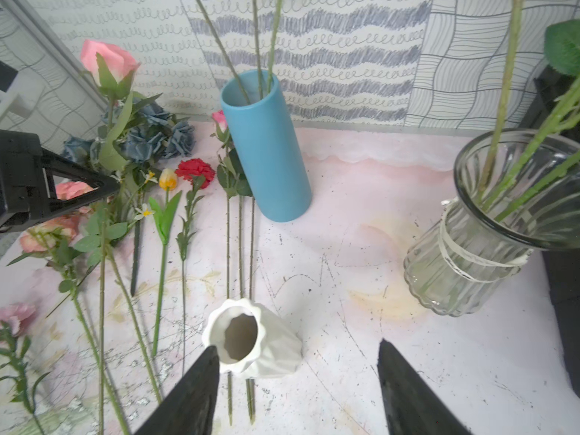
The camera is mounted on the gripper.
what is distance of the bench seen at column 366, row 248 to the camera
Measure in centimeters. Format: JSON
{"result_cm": 39.4}
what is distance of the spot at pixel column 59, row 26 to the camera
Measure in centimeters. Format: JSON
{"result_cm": 56.5}
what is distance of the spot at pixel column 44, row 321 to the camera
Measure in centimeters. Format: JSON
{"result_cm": 44.1}
